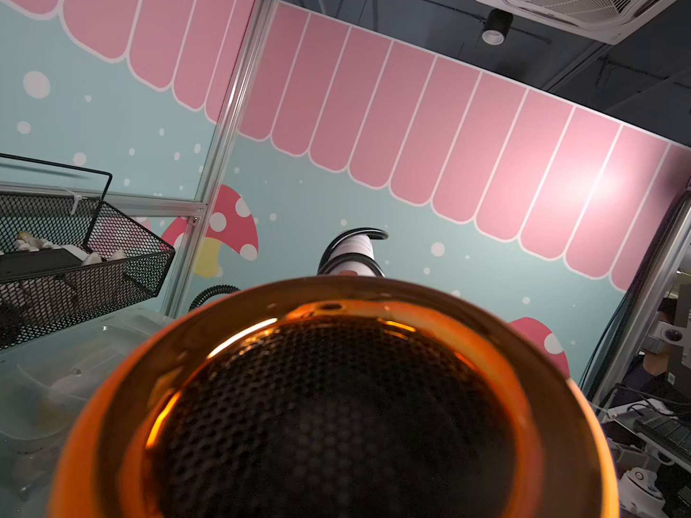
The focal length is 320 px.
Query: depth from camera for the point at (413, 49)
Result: 28.2 inches
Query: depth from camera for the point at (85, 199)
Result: 18.3 inches
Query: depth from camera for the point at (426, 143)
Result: 28.9 inches
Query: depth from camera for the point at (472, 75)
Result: 27.7 inches
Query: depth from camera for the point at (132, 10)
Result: 18.6 inches
